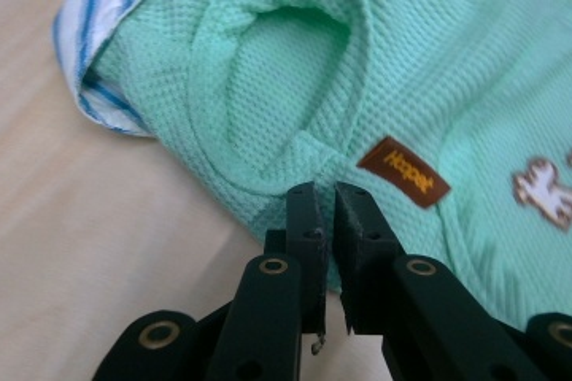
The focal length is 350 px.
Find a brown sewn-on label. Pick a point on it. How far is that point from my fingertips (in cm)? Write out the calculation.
Where the fingertips would meet: at (325, 213), depth ≈ 11.4 cm
Brown sewn-on label: at (393, 162), depth ≈ 10.3 cm
Ahead = object depth − fingertip depth = 10.3 − 11.4 = -1.1 cm
Right of the fingertips ≈ 2.0 cm
Down from the fingertips ≈ -1.6 cm
Total distance = √(ahead² + right² + down²) = √((-1.1)² + 2.0² + (-1.6)²) = 2.8 cm
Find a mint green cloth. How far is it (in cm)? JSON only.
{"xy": [269, 84], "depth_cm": 11.2}
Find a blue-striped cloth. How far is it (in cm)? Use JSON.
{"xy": [88, 19], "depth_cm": 10.1}
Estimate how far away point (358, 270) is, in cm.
7.5
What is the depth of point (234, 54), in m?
0.115
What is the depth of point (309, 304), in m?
0.076
